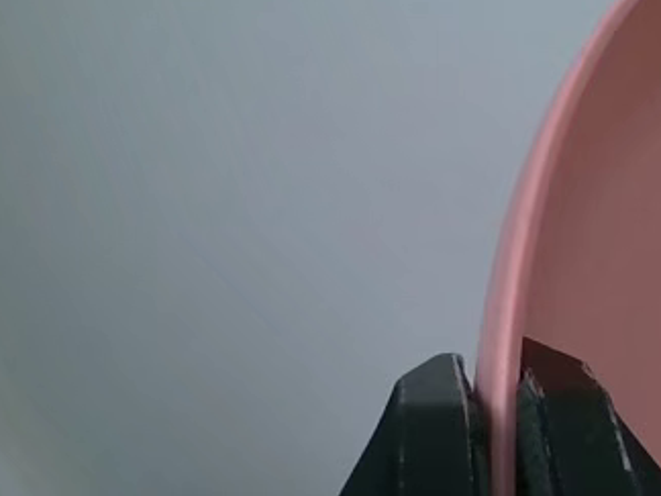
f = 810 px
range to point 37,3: 90.1 cm
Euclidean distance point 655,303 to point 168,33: 78.3 cm
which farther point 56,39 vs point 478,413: Point 56,39
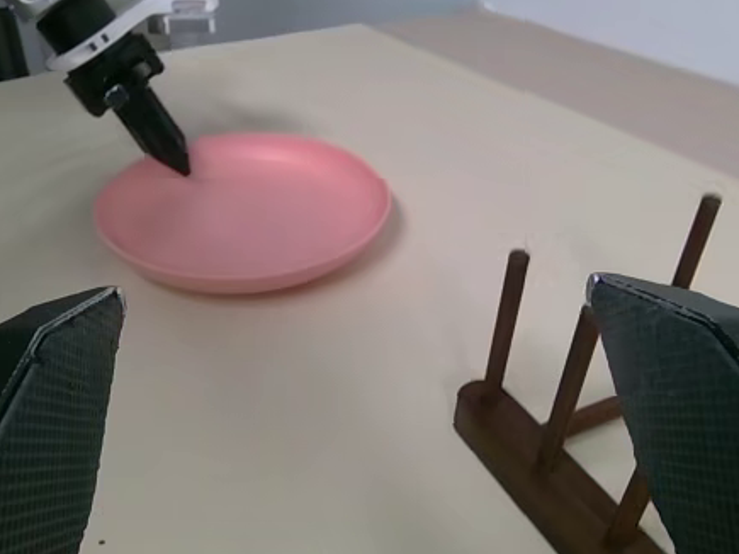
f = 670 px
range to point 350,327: 34.6 cm
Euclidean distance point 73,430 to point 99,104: 39.5 cm
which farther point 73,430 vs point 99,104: Point 99,104
